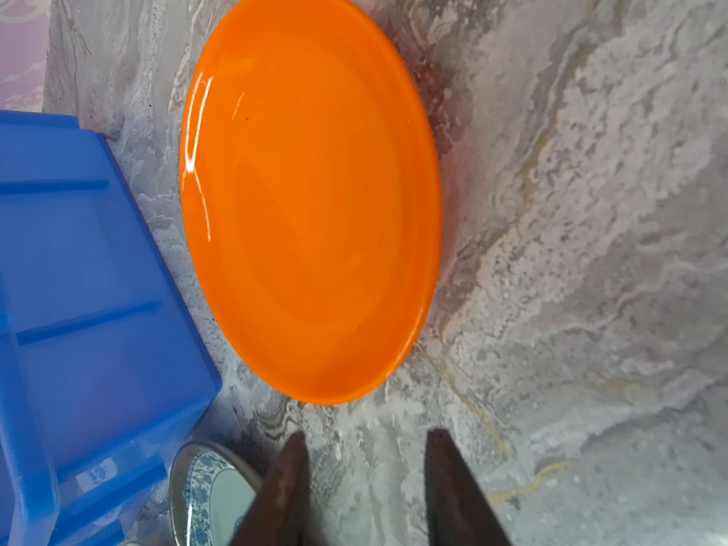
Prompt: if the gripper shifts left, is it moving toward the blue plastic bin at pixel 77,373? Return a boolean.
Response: true

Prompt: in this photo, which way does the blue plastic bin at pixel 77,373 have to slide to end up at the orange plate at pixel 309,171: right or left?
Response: right

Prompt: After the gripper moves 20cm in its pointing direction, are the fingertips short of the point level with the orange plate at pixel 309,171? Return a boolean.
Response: false

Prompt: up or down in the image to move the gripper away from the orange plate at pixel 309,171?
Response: down

